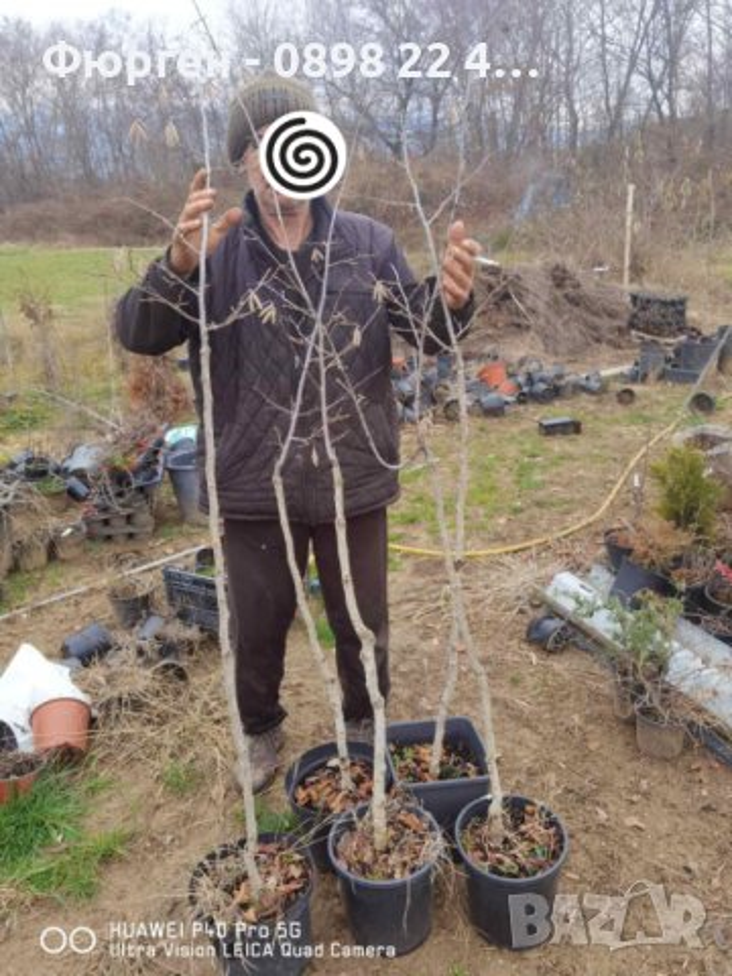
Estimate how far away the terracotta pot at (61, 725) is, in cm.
286.3
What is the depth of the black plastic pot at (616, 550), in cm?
389.1
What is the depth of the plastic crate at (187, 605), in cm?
367.2
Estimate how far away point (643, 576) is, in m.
3.562
